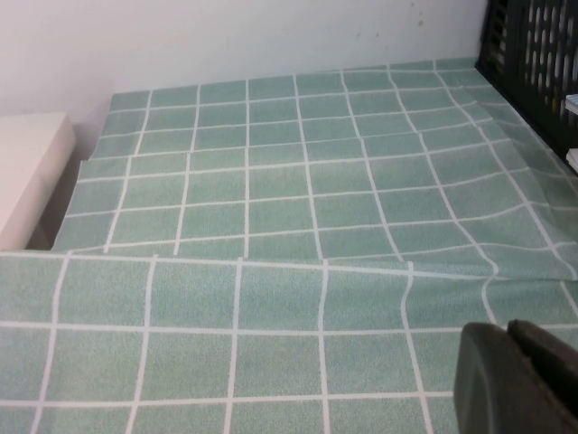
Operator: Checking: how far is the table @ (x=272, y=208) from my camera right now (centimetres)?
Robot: 41.1
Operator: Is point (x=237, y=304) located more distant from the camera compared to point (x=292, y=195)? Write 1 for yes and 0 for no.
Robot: 0
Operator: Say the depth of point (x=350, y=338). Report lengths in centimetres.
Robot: 30.9
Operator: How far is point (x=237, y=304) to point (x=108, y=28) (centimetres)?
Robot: 35.7
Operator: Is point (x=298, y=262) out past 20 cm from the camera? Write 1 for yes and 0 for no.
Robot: 1
